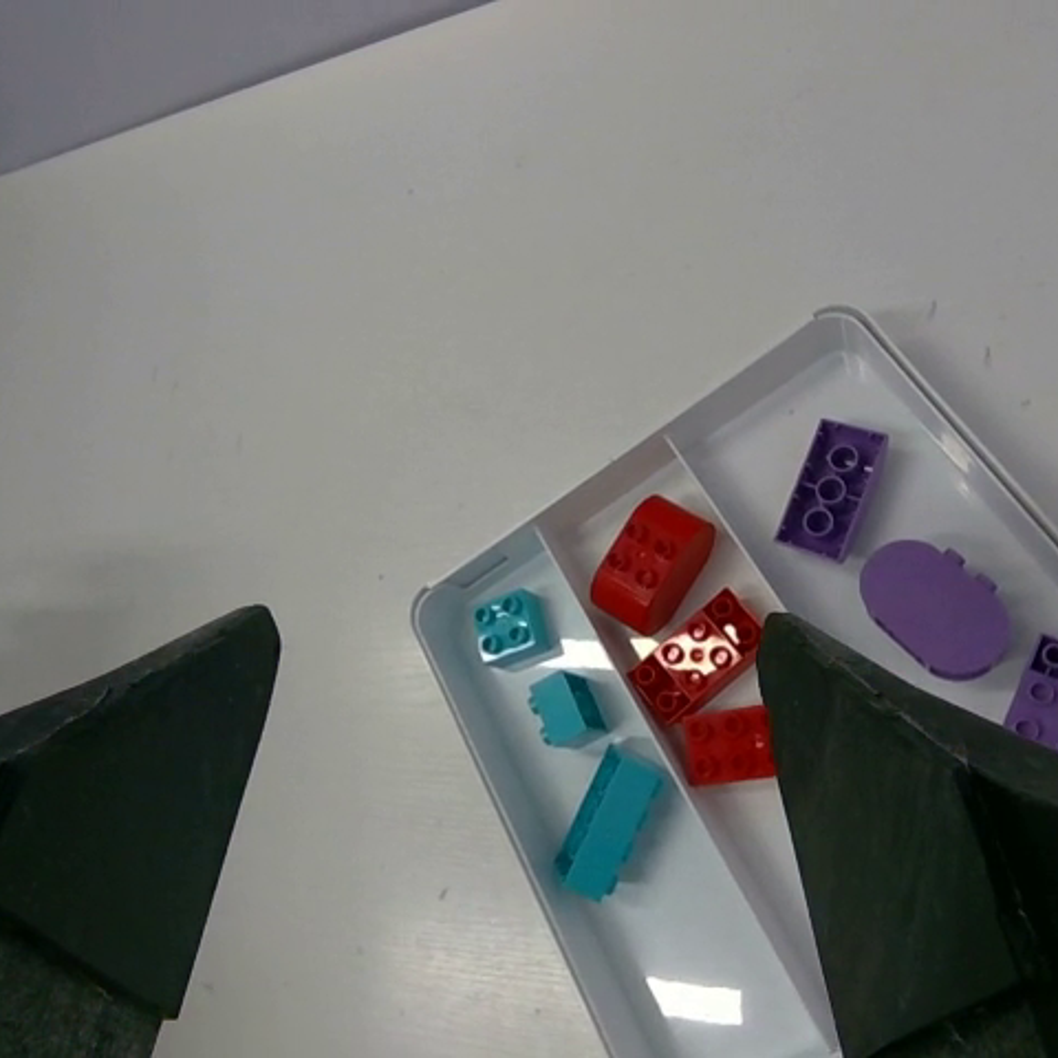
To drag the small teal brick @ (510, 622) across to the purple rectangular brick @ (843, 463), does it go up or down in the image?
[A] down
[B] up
[B]
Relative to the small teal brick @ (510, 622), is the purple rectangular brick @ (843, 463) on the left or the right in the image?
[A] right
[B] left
[A]
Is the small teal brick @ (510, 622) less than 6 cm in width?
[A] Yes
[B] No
[A]
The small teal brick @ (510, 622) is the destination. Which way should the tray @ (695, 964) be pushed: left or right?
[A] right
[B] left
[B]
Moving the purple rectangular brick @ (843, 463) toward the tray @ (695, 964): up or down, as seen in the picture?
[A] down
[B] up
[A]
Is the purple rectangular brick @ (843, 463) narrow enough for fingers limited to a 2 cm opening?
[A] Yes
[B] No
[B]
